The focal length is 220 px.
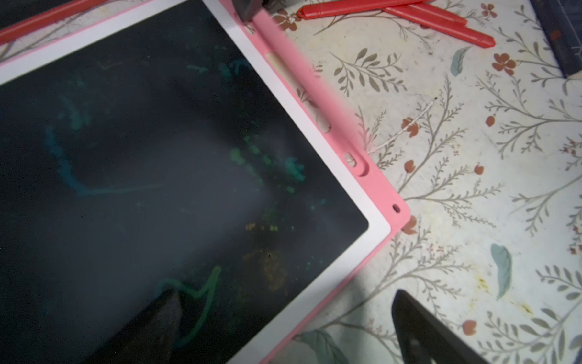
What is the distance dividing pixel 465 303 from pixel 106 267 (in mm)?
178

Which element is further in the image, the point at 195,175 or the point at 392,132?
the point at 392,132

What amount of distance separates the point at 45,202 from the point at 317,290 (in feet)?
0.43

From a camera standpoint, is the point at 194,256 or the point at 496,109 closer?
the point at 194,256

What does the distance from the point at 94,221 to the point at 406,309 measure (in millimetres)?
139

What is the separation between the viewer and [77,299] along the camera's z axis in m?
0.09

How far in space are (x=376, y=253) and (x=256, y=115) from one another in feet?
0.31

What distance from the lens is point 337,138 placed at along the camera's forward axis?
12.6 cm

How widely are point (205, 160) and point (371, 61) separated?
122 mm

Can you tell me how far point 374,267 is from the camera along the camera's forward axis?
0.382ft

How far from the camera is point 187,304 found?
97 millimetres

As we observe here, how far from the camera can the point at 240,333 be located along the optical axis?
98 mm

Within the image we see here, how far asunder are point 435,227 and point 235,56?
0.15 m

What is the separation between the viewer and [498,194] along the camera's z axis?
0.14 metres

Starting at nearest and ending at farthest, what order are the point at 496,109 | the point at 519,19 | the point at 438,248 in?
the point at 438,248 → the point at 496,109 → the point at 519,19

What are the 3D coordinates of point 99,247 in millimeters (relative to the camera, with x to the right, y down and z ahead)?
(-86, 28, 96)

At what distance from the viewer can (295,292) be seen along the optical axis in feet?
0.34

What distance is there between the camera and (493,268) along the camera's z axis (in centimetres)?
12.7

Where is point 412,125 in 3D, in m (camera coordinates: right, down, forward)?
(0.077, -0.034, 0.140)

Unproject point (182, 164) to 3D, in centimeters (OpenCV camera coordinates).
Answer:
(-5.5, -0.8, 10.9)

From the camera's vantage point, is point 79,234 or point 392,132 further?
point 392,132

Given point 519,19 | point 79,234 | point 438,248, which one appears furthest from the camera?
point 519,19

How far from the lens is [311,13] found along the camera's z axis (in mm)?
142
